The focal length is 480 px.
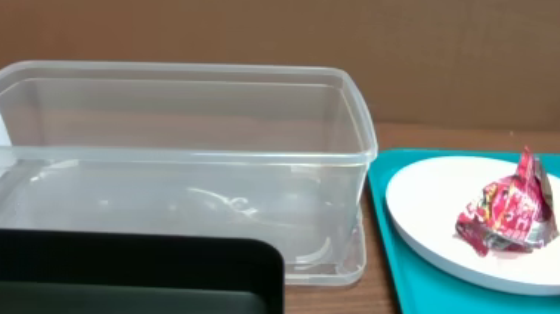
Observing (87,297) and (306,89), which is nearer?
(87,297)

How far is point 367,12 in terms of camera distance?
561mm

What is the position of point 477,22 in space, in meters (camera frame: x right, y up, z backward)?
(0.226, 0.153, -0.559)

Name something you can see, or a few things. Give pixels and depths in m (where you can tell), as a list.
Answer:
- tub (155, 139)
- wrapper (514, 202): 0.363 m

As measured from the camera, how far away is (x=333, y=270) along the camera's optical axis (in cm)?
35.1

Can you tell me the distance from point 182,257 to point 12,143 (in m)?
0.221

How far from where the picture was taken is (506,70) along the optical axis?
1.913 ft

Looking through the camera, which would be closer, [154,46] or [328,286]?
[328,286]

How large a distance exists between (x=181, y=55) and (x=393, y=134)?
27.8 cm

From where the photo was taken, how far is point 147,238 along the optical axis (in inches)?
12.45

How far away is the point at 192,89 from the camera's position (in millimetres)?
458

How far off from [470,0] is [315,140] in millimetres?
246

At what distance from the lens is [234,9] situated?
56.9 cm

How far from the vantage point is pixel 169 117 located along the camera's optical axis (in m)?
0.471

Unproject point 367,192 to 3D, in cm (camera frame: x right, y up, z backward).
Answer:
(8.2, -3.4, -45.6)

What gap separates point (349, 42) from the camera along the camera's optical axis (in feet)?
1.896

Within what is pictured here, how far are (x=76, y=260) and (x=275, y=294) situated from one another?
140 mm
